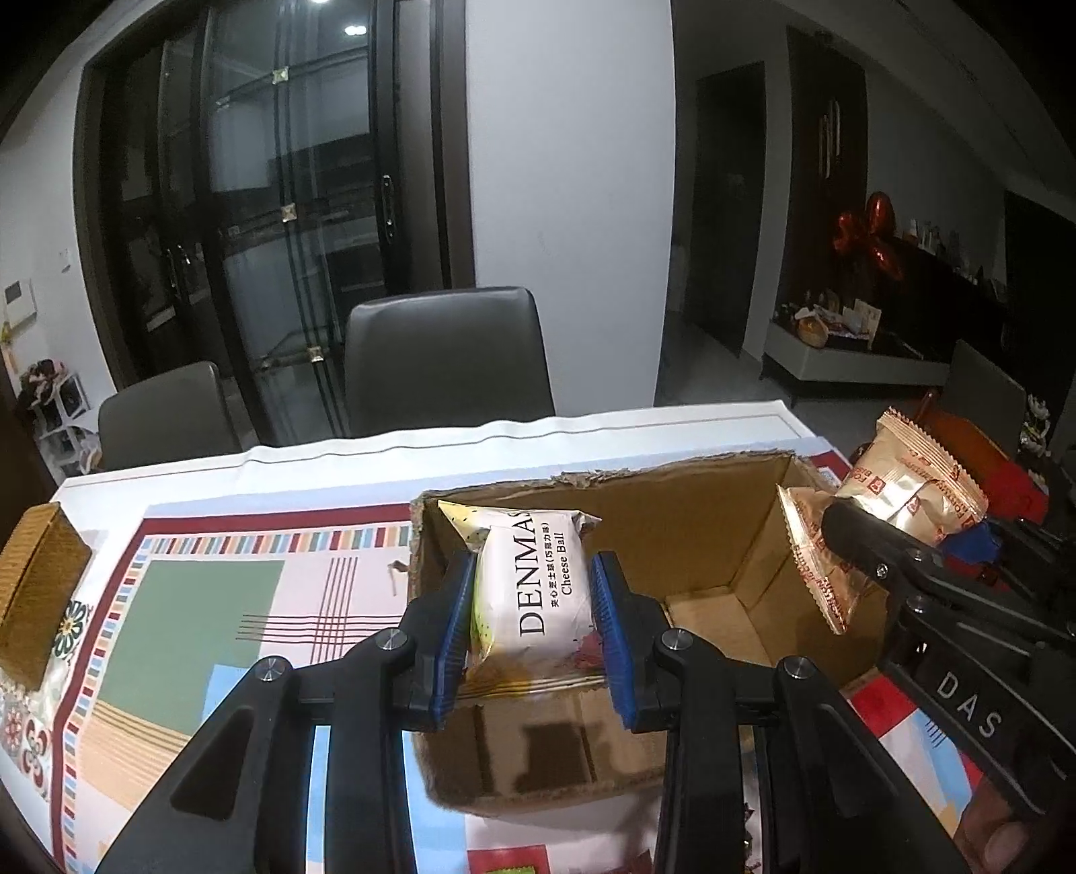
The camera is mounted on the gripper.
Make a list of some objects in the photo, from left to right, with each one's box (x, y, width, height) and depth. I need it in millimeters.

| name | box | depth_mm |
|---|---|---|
| black chair | [345, 288, 210, 148] | 732 |
| cardboard box | [410, 453, 474, 363] | 258 |
| red balloon | [832, 211, 35, 45] | 1558 |

